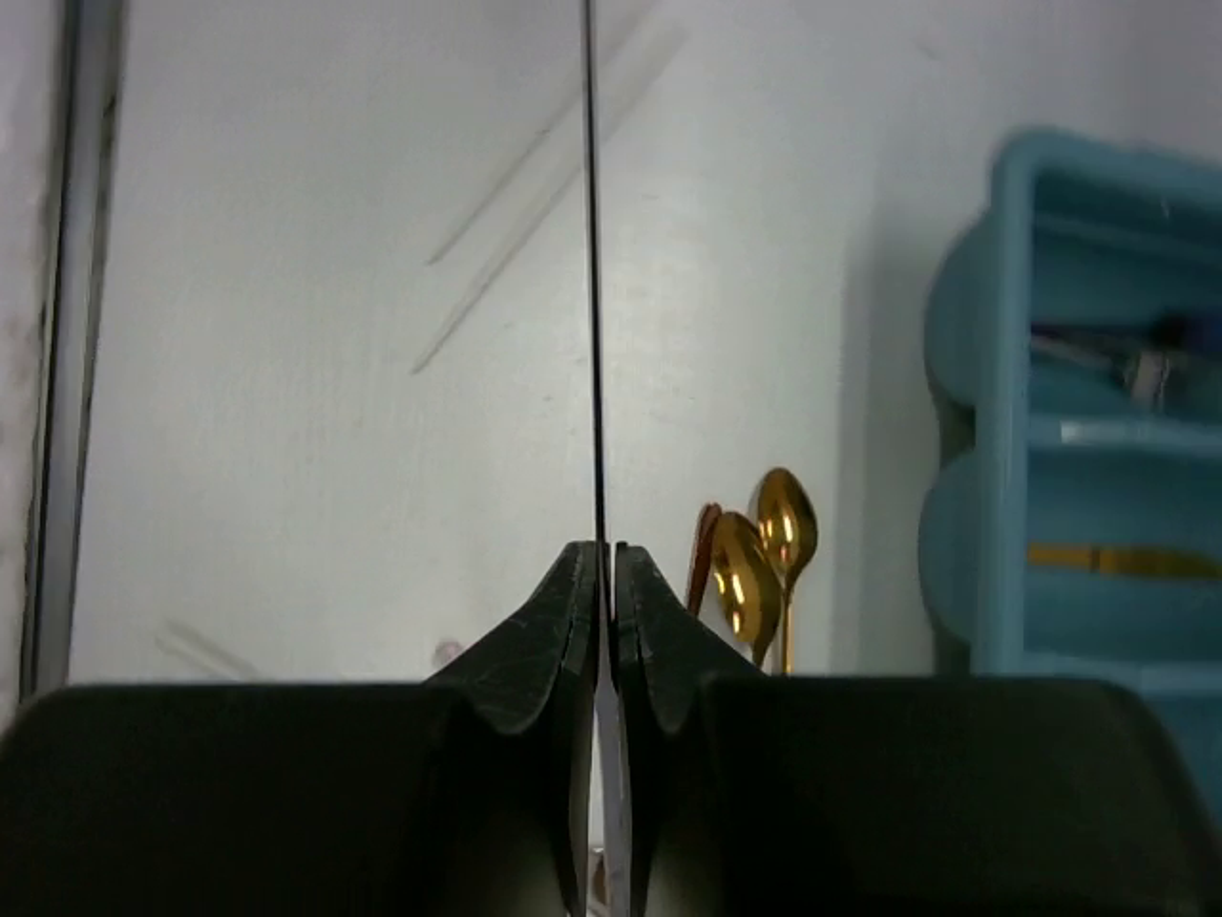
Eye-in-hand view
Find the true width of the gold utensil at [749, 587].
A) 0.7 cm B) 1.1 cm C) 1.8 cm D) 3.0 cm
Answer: D) 3.0 cm
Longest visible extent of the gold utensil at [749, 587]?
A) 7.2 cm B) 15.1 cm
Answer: A) 7.2 cm
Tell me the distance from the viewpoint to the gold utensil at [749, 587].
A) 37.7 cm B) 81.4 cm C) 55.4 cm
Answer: A) 37.7 cm
